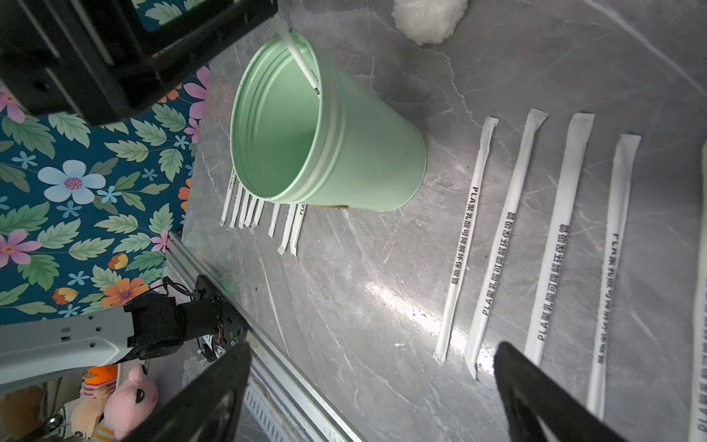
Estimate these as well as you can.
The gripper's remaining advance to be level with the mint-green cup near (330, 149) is 0.090 m.
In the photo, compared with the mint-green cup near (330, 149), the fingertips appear lower.
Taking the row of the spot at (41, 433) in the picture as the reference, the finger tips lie above it.
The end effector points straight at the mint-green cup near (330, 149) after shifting 0.022 m left and 0.054 m up.
